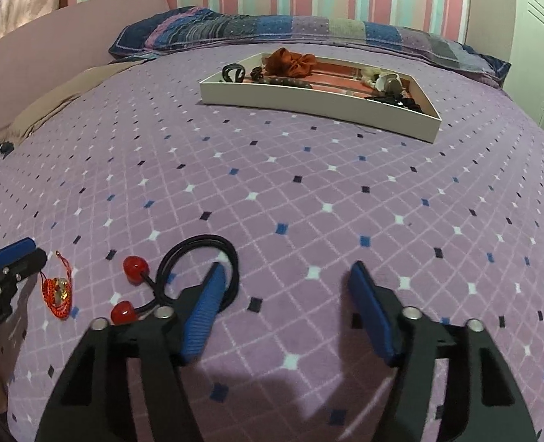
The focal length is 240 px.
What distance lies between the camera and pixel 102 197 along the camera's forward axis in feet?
0.59

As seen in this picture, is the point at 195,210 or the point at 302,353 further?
the point at 195,210

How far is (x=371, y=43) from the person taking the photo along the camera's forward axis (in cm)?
73.1

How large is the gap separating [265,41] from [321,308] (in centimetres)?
109.0

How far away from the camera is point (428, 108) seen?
0.25 meters

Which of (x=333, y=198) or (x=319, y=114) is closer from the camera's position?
(x=333, y=198)

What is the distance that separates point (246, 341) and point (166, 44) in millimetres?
1387

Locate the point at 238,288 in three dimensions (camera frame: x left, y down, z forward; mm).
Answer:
(18, 36, 121)

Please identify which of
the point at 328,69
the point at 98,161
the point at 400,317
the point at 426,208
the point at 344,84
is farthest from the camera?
the point at 328,69

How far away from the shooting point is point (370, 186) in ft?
0.57

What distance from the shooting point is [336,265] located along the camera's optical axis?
0.13 m

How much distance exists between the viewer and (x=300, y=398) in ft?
0.27

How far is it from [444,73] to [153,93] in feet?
3.24

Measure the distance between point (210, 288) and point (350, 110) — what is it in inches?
9.94

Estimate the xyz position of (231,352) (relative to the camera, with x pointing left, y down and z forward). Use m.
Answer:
(0.020, 0.062, 0.098)

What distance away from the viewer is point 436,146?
22.7 cm

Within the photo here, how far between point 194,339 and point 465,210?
0.21 meters

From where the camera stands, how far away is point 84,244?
0.469ft

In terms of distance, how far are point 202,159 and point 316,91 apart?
0.16 meters

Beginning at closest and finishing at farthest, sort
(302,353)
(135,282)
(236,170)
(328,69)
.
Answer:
1. (302,353)
2. (135,282)
3. (236,170)
4. (328,69)

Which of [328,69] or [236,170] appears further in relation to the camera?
[328,69]

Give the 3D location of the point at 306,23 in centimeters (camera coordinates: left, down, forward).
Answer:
(-13.9, -85.7, 76.0)

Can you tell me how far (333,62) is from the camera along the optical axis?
0.40m
